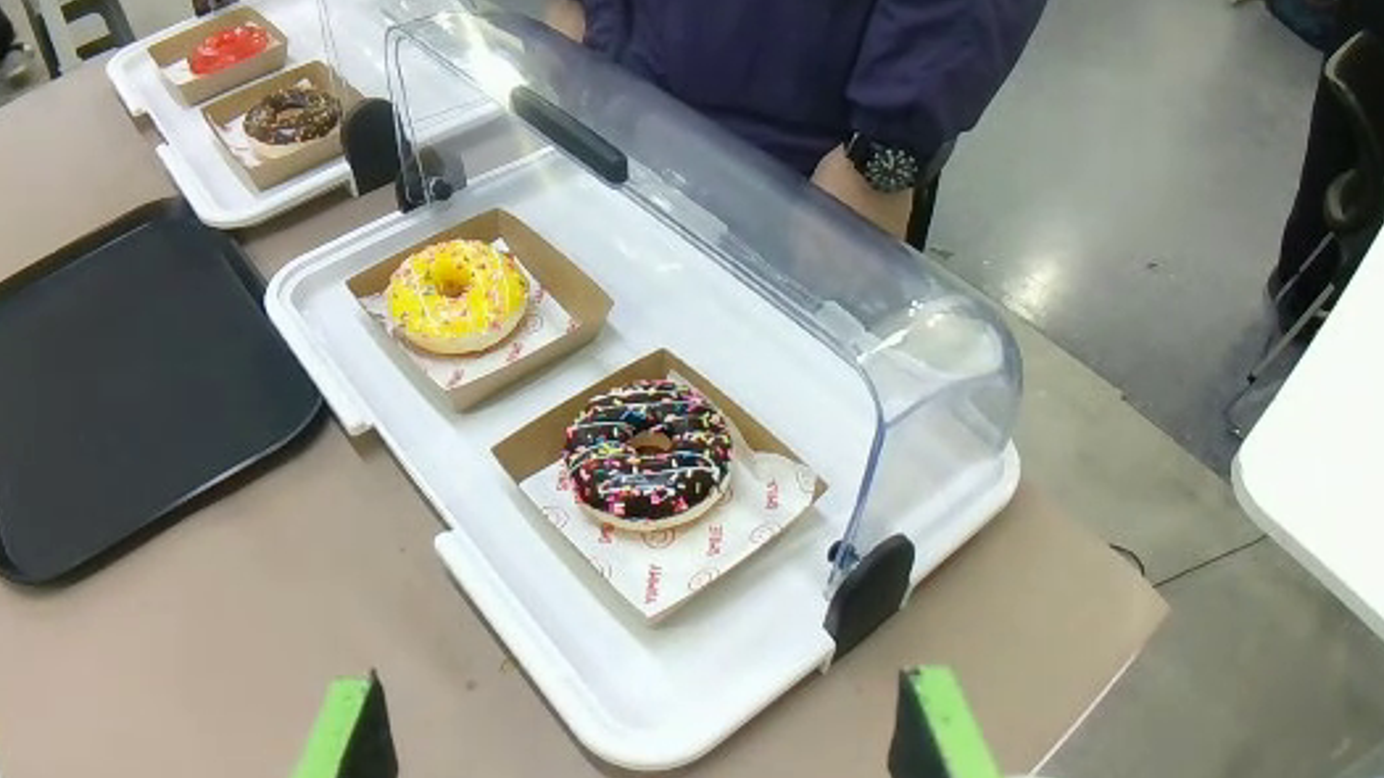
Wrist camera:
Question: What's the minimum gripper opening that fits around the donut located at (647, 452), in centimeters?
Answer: 9.2 centimeters

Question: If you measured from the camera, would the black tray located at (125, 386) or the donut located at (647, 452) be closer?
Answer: the donut

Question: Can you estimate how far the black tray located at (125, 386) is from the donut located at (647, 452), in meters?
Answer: 0.388 meters

